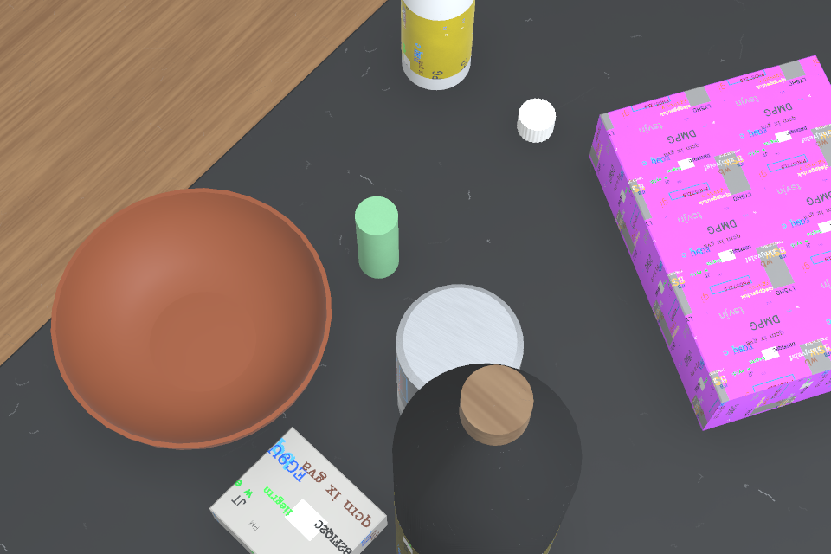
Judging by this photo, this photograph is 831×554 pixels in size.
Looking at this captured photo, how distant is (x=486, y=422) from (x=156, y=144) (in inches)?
56.35

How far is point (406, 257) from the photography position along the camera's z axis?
0.92m

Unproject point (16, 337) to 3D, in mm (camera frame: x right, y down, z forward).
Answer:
(-527, 80, 1789)

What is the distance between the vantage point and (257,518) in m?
0.82

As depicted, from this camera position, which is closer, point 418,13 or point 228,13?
point 418,13

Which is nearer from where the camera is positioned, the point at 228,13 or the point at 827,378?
the point at 827,378

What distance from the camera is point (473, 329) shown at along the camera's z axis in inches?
30.80

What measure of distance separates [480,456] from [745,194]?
0.38 meters

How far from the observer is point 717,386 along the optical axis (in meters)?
0.82

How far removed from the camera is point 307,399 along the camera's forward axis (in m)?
0.88

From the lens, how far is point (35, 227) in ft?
6.08

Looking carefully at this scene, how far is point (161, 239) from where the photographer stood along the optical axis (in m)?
0.90

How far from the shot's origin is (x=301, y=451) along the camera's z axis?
838 millimetres

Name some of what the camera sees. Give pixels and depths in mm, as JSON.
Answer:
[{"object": "bottle", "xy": [483, 464], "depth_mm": 576}, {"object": "bowl", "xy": [191, 318], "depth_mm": 898}]

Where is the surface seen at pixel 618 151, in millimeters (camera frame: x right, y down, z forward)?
(133, -82, 886)

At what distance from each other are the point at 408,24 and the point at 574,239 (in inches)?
7.27

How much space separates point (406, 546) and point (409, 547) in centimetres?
1.2

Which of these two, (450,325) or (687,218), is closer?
(450,325)
